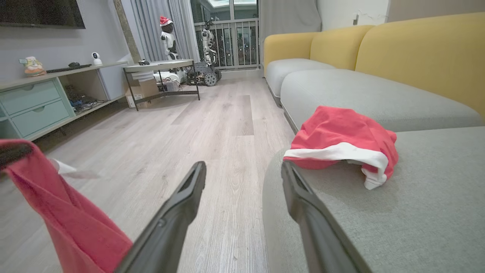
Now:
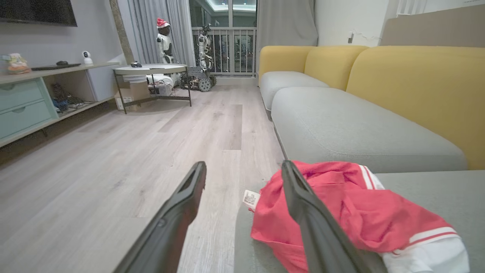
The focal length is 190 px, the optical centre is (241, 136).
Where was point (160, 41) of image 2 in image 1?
[165, 39]
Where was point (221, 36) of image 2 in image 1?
[223, 30]
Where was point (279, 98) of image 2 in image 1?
[288, 81]
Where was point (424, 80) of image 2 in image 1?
[435, 48]
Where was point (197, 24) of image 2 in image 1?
[198, 20]
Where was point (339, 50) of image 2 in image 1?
[344, 31]
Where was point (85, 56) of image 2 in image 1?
[95, 57]
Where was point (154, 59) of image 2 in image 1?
[160, 57]
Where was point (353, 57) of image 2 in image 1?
[360, 36]
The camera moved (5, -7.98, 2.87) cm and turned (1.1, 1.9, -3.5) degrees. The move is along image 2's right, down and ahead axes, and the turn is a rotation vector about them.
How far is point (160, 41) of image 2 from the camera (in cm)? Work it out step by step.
In image 1: (165, 39)
Lens distortion: small
With the camera's turn undone = (165, 39) rotated by (-1.1, -1.9, 3.5) degrees = (164, 38)
Disparity in x = 164 - 160 = 4 px, too small to triangulate
Estimated depth ≈ 303.3 cm
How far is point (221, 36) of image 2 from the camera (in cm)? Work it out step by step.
In image 1: (223, 30)
Lens distortion: small
With the camera's turn undone = (223, 30) rotated by (-1.1, -1.9, 3.5) degrees = (223, 33)
Disparity in y = 33 - 36 = -3 px, too small to triangulate
Estimated depth ≈ 379.6 cm
